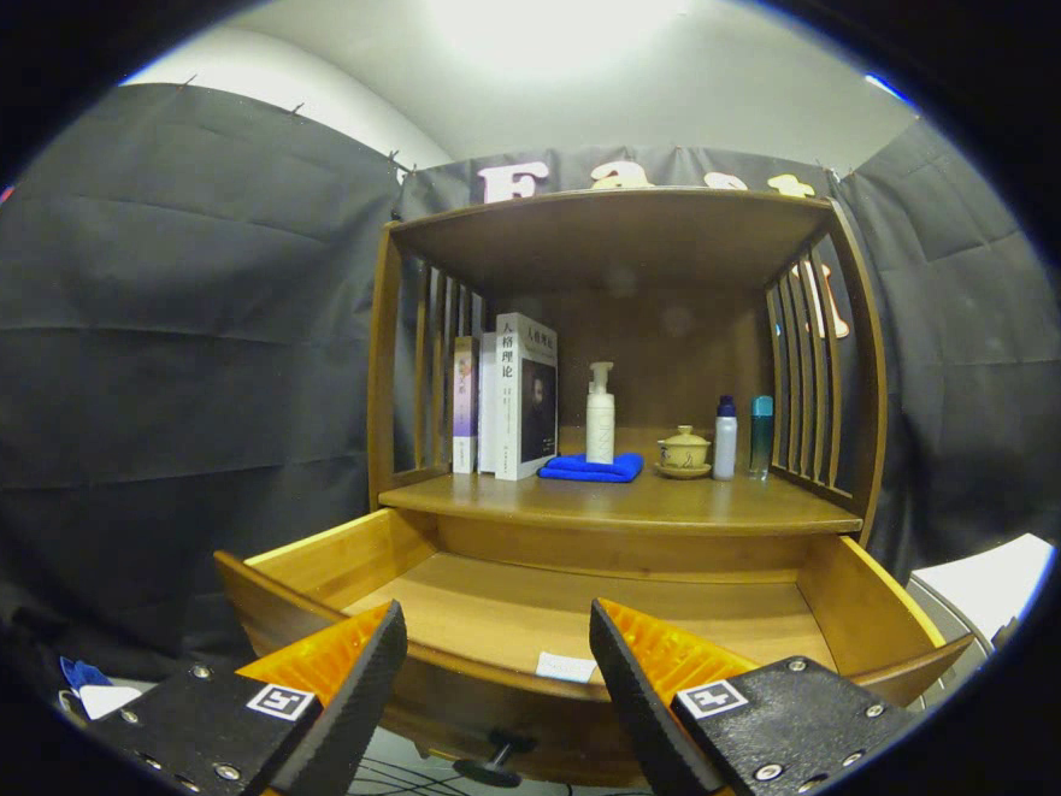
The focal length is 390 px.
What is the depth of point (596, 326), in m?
0.681
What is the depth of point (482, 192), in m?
1.306
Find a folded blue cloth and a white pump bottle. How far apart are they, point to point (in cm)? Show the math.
Folded blue cloth: at (593, 469), depth ≈ 54.8 cm
White pump bottle: at (600, 414), depth ≈ 58.7 cm
Difference in the image plane ≈ 9.4 cm
Depth difference = 58.7 − 54.8 = 3.9 cm
Straight-line distance = √(difference in the image plane² + depth difference²) = √(9.4² + 3.9²) = 10.2 cm
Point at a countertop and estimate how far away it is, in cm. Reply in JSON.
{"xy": [629, 502], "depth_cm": 41.6}
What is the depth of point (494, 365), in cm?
57.3
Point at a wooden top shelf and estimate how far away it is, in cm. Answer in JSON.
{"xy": [617, 225], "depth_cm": 39.4}
